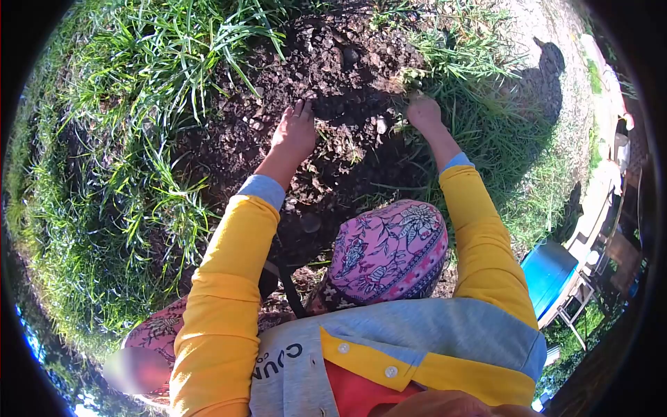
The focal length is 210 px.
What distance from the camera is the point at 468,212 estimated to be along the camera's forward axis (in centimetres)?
30.6

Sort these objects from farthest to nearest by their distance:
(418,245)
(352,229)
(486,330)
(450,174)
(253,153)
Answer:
(253,153) > (450,174) > (352,229) > (418,245) > (486,330)

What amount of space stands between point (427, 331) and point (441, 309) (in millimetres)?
34

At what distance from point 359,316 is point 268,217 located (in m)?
0.169

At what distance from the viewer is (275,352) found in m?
0.178

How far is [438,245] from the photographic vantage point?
0.228 meters

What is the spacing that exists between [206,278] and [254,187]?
14.3 cm

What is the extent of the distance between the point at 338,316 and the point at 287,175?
0.221 metres

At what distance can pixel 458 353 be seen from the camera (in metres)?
0.139

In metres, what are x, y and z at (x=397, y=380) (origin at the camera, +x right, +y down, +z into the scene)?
(0.060, 0.153, 0.138)

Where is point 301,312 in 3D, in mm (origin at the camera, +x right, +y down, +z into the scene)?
(-53, 186, 354)

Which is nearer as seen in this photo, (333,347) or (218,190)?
(333,347)

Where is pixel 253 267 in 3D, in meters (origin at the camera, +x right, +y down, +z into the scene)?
(-0.099, 0.074, 0.254)

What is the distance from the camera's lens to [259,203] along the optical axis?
0.266 metres

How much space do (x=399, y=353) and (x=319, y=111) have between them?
17.76 inches

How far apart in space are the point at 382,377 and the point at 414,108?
459mm

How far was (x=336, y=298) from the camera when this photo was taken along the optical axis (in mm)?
307

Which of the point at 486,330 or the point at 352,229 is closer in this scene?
the point at 486,330

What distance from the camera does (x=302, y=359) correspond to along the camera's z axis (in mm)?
161

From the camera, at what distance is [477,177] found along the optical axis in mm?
310

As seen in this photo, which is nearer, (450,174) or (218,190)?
(450,174)

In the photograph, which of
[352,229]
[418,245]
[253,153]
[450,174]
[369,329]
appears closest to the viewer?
[369,329]

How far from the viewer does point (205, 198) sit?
44.7cm
